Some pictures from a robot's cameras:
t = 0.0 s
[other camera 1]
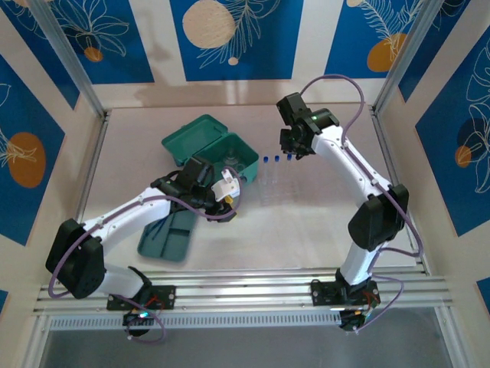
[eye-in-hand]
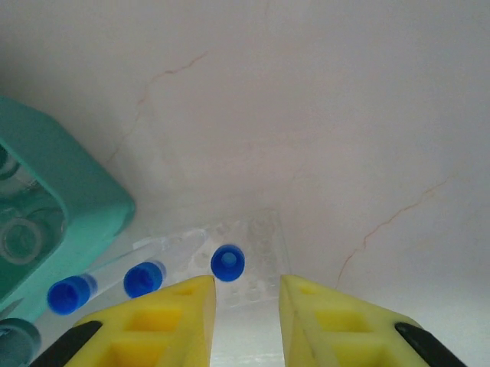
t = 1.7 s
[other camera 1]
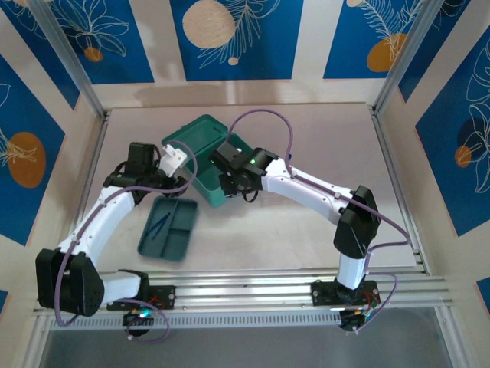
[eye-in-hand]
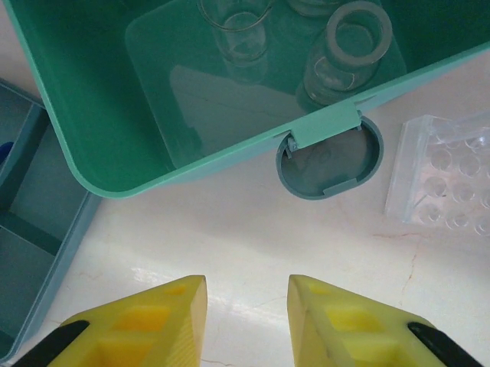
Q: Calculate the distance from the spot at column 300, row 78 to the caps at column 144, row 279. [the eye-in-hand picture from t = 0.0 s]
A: The real-world distance between the spot at column 300, row 78 and the caps at column 144, row 279 is approximately 24.4 centimetres.
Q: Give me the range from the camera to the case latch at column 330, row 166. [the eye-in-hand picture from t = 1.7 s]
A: The estimated depth of the case latch at column 330, row 166 from the camera is 14.1 centimetres.
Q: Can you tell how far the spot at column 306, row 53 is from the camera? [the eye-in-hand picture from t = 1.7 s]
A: Seen from the camera, the spot at column 306, row 53 lies at a depth of 23.8 centimetres.
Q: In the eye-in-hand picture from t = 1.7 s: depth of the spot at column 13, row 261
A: The camera is separated from the spot at column 13, row 261 by 26.6 centimetres.
